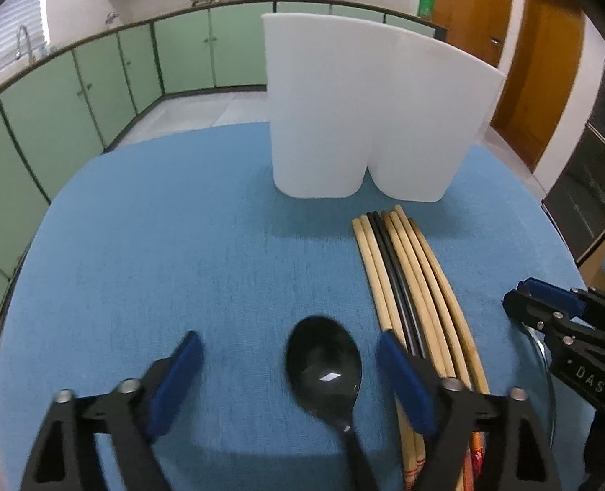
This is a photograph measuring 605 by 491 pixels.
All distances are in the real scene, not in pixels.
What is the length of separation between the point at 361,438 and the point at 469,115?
0.614 feet

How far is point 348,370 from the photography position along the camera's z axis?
0.330 feet

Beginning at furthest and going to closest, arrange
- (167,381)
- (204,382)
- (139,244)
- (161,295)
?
1. (139,244)
2. (161,295)
3. (204,382)
4. (167,381)

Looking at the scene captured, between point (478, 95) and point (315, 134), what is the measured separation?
105 mm

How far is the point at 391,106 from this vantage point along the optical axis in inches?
4.81

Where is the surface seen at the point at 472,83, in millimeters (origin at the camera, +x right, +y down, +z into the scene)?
(98, -94, 100)

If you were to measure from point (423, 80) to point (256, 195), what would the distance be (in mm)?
134

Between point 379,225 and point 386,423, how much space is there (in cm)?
12.1

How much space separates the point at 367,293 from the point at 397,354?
0.156 feet

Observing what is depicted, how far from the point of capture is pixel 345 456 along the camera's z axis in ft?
0.277

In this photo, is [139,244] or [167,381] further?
[139,244]

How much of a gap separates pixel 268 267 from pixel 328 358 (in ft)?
0.203

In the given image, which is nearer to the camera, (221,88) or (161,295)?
(161,295)

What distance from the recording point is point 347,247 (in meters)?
0.156

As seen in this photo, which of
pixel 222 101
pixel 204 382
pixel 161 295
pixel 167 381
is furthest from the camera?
pixel 222 101

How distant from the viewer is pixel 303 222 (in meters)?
0.166

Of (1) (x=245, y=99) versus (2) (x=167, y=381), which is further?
(1) (x=245, y=99)

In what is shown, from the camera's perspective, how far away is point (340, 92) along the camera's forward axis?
0.111 meters

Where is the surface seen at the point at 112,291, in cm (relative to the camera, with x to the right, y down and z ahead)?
(-11.6, 2.6, 12.4)

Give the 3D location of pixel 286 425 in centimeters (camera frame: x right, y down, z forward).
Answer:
(-0.6, 7.9, 9.3)

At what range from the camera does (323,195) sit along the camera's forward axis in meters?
0.176

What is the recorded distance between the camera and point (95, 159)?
217 mm

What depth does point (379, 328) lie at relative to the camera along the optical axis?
0.125m
